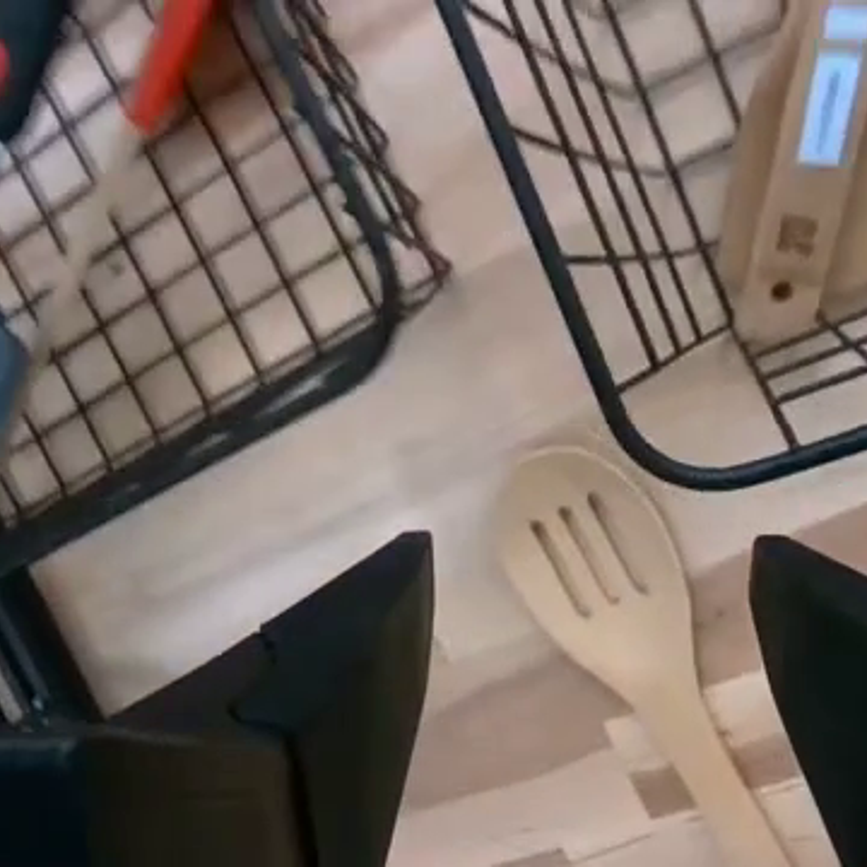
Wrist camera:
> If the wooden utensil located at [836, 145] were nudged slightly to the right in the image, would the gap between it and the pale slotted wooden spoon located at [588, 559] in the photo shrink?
No
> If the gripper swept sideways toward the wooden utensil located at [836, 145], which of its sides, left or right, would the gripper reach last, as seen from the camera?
Right
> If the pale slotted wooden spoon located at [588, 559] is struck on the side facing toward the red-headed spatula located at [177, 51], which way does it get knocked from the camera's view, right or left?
Right
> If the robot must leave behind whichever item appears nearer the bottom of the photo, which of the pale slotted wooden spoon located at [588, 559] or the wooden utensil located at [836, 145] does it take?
The wooden utensil
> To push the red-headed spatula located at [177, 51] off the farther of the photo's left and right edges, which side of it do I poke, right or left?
Left
